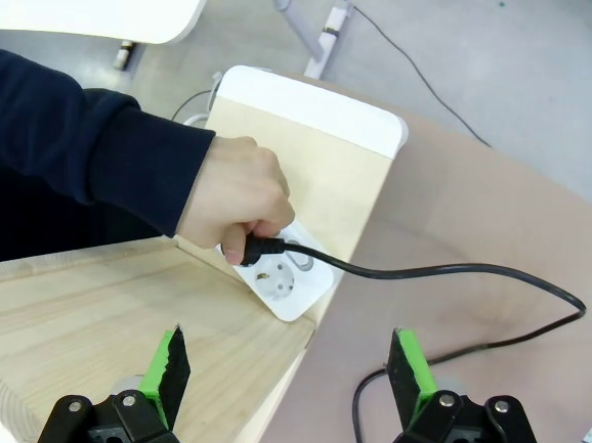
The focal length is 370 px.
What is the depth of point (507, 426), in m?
0.07
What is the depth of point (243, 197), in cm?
25.2
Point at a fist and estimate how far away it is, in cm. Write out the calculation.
Location: (238, 198)
Edge pixels: (220, 243), (269, 150)
Apparent size = sqrt((269 - 220)**2 + (243 - 150)**2) = 105 px
Physical size ~ 7.8 cm
Distance = focal length * physical size / apparent size = 370 * 7.8 / 105 = 27.5 cm
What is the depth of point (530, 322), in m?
0.34
